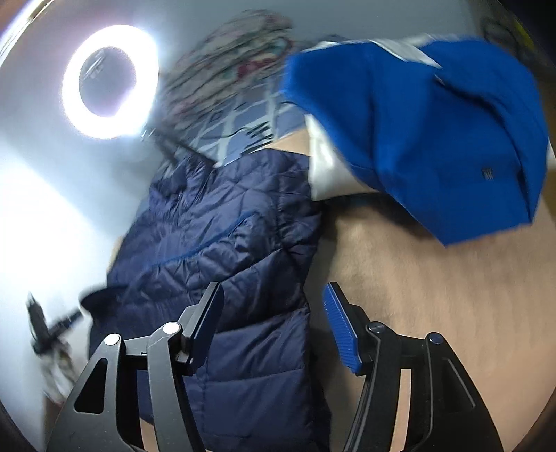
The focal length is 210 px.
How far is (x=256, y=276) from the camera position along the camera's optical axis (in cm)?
19.6

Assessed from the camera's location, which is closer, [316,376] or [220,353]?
[316,376]

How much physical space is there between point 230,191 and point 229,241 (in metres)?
0.120

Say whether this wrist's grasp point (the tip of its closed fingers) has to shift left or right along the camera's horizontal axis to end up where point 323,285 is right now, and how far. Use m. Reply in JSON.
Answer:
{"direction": "right", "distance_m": 0.048}

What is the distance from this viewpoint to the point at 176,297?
9.82 inches

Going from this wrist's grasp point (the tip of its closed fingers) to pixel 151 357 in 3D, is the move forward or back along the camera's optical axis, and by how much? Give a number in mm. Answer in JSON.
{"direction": "back", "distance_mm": 77}

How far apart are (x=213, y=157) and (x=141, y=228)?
0.866 ft

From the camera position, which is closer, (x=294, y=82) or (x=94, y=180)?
(x=294, y=82)

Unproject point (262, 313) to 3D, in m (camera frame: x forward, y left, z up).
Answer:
(0.189, 0.011, -0.078)

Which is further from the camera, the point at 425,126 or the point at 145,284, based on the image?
the point at 145,284

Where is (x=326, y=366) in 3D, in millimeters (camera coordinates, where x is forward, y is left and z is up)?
(160, -47, -123)

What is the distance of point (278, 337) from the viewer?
0.540ft

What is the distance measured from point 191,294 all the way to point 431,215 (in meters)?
0.262

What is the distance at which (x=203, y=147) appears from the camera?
59.6 centimetres

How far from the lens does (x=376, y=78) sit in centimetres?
13.5

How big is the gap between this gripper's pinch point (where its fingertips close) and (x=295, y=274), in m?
0.065

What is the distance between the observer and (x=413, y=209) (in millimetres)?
126

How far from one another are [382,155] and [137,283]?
1.111ft

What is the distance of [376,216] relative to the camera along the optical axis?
0.686 ft

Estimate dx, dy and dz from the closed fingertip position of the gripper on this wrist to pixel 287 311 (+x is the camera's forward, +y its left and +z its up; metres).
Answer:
(0.051, -0.011, -0.036)

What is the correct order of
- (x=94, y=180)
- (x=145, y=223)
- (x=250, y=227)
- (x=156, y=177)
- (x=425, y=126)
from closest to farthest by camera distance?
(x=425, y=126), (x=250, y=227), (x=145, y=223), (x=94, y=180), (x=156, y=177)

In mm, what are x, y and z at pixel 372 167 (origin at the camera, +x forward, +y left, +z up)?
(129, -66, 43)

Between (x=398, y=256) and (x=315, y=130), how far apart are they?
139mm

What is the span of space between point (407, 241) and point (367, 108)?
0.127 meters

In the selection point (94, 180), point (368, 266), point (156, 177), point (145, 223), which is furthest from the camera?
point (156, 177)

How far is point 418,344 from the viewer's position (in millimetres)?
63

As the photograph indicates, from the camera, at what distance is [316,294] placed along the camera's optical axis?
0.668ft
